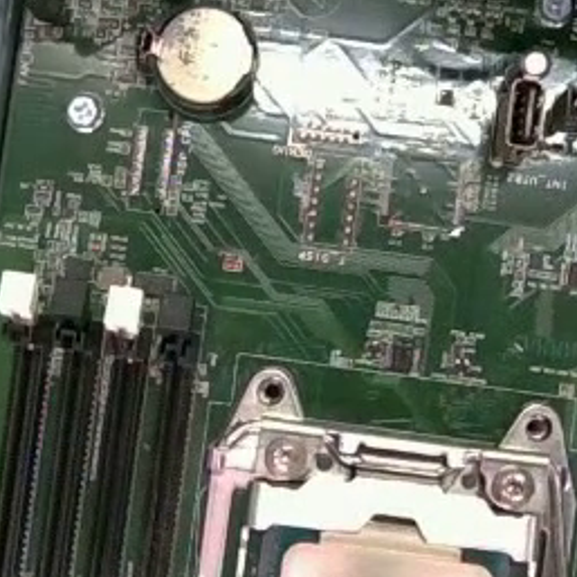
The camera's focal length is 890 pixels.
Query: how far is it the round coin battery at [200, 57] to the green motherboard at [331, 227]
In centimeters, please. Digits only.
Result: 4.3
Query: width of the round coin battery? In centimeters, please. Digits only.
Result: 2.2
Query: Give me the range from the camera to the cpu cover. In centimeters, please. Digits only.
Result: 17.9
